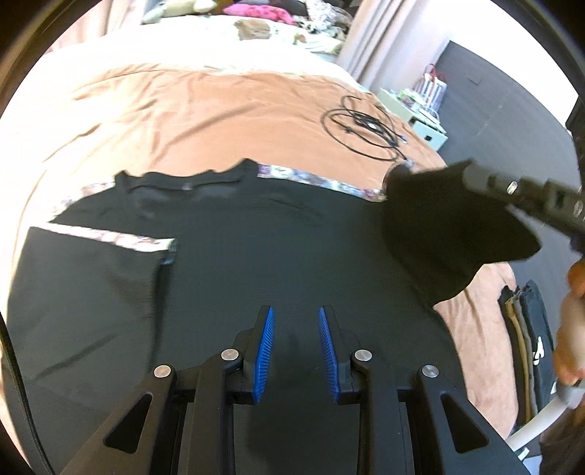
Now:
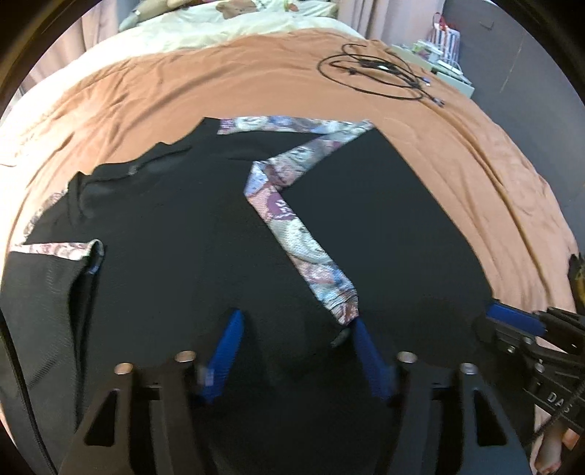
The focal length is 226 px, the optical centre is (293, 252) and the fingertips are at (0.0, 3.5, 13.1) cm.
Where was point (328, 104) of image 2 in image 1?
[330, 162]
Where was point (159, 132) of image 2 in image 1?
[203, 156]
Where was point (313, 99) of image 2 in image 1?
[320, 156]
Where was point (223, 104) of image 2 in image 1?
[253, 145]
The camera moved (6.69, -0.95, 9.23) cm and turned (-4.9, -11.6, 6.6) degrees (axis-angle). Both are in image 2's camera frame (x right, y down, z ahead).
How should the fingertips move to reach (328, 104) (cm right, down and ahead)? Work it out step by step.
Same point in image 1: (330, 162)
Lens distortion: too large to triangulate
Depth by eye: about 22.7 cm
Right of the camera: about 4.3 cm
Down from the camera: about -17.8 cm
From the fingertips = (right, down, depth) - fingertips = (4.3, -17.8, 22.7) - (0.0, 3.5, 13.1) = (4.3, -21.3, 9.6) cm
Would the fingertips close on that exact spot? no
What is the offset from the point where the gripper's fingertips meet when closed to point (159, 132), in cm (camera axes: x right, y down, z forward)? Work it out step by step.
Same point in image 1: (203, 156)
Lens distortion: too large to triangulate
Depth by eye: about 19.6 cm
Right of the camera: about -15.1 cm
Down from the camera: about -13.6 cm
From the fingertips = (right, down, depth) - fingertips = (-15.1, -13.6, 19.6) - (0.0, 3.5, 13.1) = (-15.1, -17.1, 6.5) cm
Would the fingertips close on that exact spot? no
